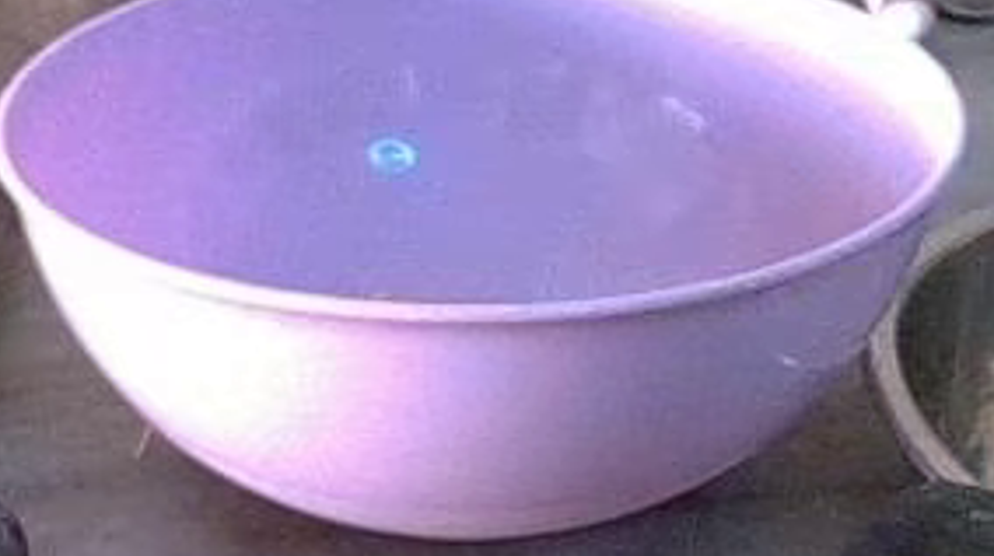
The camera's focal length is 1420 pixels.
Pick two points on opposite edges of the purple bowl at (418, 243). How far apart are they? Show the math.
Physical size ≈ 11.2 cm
Opposite edges: (29, 243), (918, 243)
Size in the image = 918 - 29 = 889 px
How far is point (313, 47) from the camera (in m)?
0.257
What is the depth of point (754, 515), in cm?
21.7
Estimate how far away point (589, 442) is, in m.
0.171
